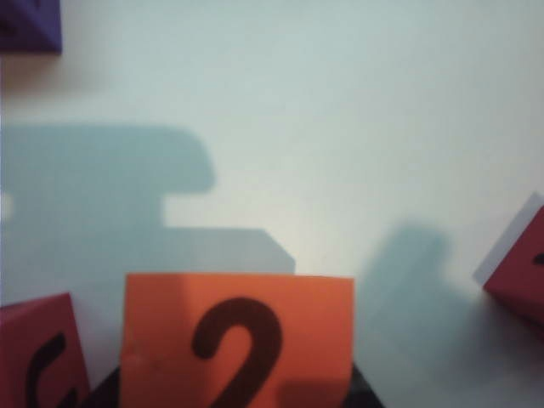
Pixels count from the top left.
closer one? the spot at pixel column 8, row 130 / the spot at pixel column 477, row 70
spot at pixel column 8, row 130
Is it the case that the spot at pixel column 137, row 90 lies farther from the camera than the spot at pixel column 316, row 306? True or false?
True
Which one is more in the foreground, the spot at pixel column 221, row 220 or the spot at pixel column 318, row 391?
spot at pixel column 318, row 391
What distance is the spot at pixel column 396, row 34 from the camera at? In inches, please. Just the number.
6.8
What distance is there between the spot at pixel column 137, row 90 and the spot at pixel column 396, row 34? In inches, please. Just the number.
4.5
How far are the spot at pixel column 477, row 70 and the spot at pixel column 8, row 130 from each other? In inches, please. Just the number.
7.8
